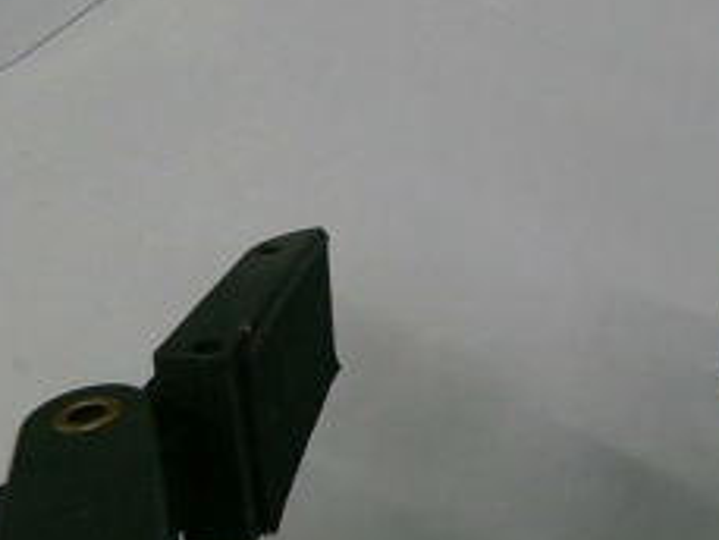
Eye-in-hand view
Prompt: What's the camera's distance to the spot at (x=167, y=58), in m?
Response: 0.204 m.

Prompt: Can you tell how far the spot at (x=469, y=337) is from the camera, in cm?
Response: 13.4 cm.

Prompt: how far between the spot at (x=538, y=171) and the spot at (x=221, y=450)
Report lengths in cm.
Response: 11.4 cm.

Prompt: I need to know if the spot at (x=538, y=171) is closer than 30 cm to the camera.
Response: Yes.

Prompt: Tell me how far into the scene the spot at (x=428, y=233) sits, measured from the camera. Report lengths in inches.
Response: 6.0 in.

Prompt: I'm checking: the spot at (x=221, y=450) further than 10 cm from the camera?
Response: No.

